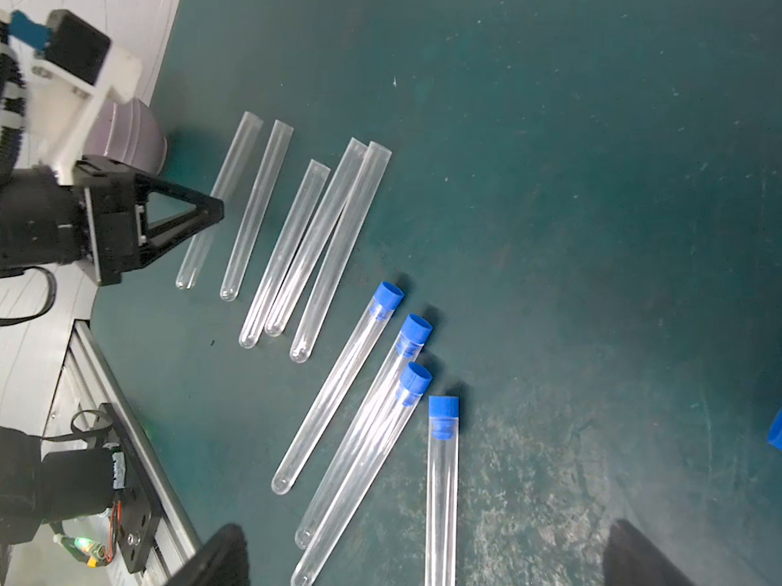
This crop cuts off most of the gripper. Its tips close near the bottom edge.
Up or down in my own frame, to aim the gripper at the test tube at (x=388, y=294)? down
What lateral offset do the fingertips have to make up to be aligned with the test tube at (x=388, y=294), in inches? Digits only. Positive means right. -0.7
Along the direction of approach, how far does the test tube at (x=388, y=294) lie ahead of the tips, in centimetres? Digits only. 17.1
